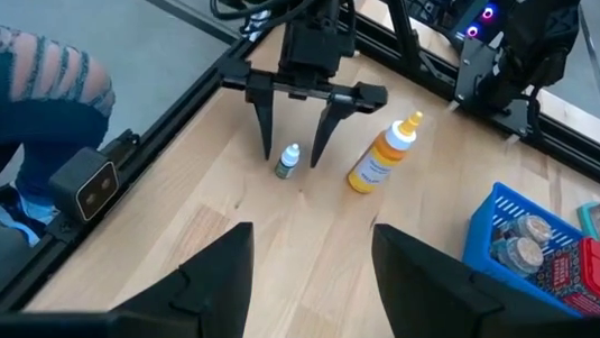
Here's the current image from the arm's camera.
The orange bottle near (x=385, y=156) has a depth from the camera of 15 in.
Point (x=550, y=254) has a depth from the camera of 16 in.
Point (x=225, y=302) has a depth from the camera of 3 in.
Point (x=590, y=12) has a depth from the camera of 141 in.
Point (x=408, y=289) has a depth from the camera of 3 in.
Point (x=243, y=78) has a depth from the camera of 15 in.
